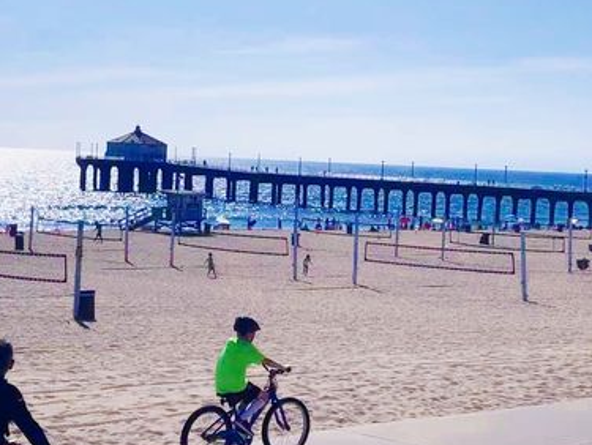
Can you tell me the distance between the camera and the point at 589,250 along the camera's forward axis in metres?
51.4

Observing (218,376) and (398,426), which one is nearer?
(218,376)

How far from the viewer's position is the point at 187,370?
1469cm

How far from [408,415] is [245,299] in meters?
13.9

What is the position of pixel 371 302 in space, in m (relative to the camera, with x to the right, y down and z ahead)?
(1.69, 1.78, 25.73)

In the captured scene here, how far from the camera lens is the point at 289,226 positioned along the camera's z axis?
78725mm

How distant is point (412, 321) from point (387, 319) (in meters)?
0.51

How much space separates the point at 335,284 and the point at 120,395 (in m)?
18.0

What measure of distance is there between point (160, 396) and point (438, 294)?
16401 mm

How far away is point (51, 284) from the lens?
27.4 m

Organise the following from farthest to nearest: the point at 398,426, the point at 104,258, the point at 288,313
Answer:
the point at 104,258 → the point at 288,313 → the point at 398,426

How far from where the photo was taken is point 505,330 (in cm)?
2078

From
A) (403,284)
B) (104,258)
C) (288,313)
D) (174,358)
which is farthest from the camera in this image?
(104,258)

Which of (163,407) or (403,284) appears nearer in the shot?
(163,407)

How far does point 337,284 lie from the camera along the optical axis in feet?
99.2

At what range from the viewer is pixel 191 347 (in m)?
17.0

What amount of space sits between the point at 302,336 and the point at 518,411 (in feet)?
24.0

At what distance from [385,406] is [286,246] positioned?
36.2m

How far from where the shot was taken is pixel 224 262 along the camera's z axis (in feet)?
124

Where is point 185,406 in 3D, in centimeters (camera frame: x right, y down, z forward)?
(-116, 192, 1199)

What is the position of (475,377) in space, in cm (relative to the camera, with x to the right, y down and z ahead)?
(227, 196, 1462)

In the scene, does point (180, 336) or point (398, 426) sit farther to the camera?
point (180, 336)

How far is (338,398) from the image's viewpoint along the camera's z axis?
12712 mm
